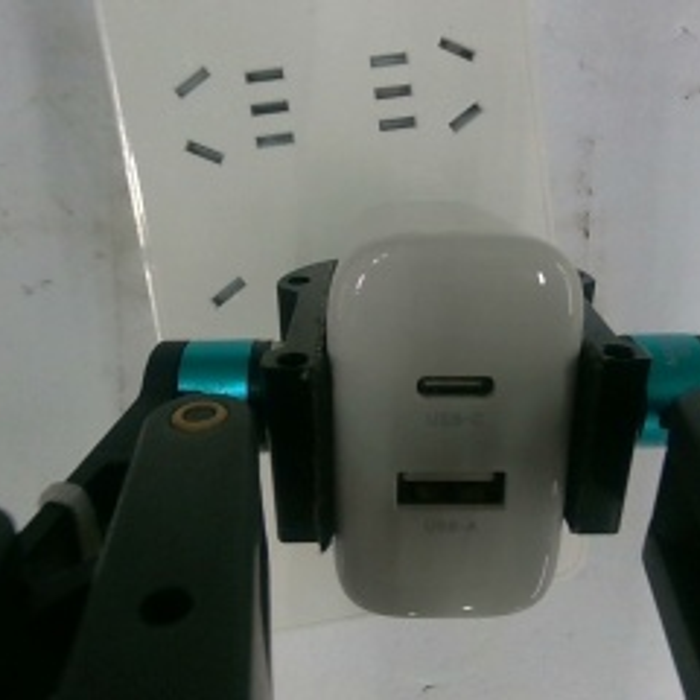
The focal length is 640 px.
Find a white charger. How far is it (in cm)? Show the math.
Pixel: (450, 438)
Opposite edges: (333, 425), (570, 425)
Apparent span = 570 - 333 = 237 px
Actual span ≈ 2.9 cm
Distance from the camera = focal length · actual span / apparent span = 640 · 2.9 / 237 = 7.8 cm
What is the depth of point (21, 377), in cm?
15.6
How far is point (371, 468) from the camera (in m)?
0.077
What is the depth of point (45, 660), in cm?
5.5
